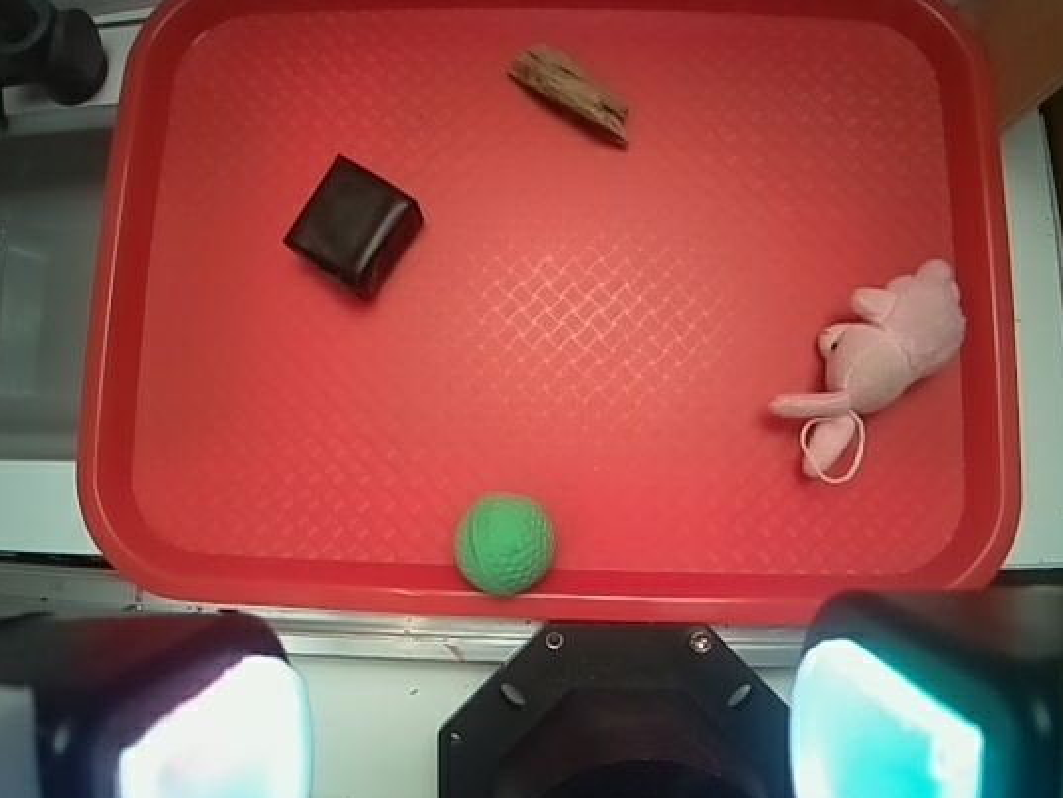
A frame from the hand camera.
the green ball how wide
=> 4.0 cm
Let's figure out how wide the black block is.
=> 4.6 cm
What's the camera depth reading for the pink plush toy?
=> 27.4 cm
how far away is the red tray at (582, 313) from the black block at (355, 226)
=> 10.8 cm
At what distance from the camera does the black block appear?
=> 28.3 cm
